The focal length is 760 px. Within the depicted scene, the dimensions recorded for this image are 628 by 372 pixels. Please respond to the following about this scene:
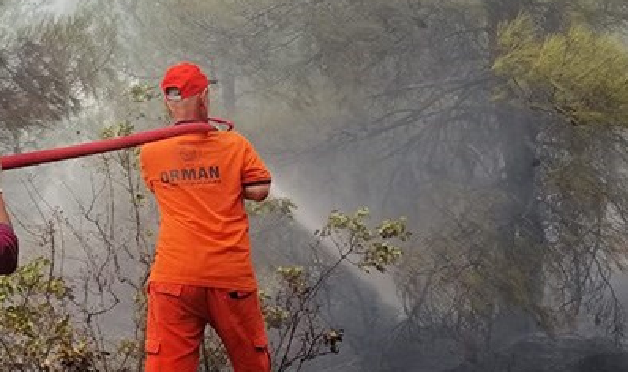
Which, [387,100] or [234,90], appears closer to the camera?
[387,100]

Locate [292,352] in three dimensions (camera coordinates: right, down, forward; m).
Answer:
(-0.39, 2.94, 13.40)

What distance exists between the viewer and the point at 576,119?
723cm

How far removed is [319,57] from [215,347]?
5235 mm

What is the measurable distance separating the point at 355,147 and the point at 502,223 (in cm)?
258

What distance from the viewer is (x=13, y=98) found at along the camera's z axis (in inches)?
304

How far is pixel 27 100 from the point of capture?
7788 millimetres

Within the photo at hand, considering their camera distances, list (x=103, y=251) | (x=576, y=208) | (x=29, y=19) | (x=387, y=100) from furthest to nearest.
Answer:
(x=29, y=19), (x=103, y=251), (x=387, y=100), (x=576, y=208)

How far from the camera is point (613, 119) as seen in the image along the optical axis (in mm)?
7191

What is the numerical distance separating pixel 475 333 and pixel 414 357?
1288mm

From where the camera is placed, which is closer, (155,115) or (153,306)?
(153,306)

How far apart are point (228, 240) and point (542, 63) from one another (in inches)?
180

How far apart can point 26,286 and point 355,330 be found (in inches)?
381

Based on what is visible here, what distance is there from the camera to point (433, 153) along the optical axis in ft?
34.5

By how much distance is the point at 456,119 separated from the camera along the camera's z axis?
9.92m

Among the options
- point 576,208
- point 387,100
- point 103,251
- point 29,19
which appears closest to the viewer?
point 576,208

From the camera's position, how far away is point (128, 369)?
177 inches

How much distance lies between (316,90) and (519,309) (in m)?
4.07

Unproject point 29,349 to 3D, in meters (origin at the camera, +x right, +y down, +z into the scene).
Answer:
(-1.58, 0.91, 4.04)

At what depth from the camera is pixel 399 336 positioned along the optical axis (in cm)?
1134

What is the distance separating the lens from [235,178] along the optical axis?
359 cm

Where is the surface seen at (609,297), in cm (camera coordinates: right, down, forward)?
(504, 193, 1388)

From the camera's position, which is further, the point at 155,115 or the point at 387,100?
the point at 155,115
